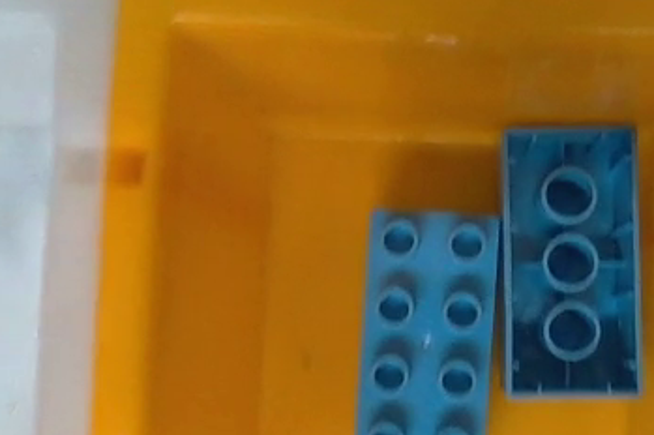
Question: The blue brick at (574, 327) — how wide is it in reality? Give it in inches. Return JSON.
Answer: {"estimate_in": 1.2}

Question: Looking at this photo, what's the depth of the blue brick at (574, 327)? Give it in inches. Return JSON.
Answer: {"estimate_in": 6.8}

Question: From the image, estimate how long the blue brick at (574, 327) really is. Give it in inches. Return JSON.
Answer: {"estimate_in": 2.5}

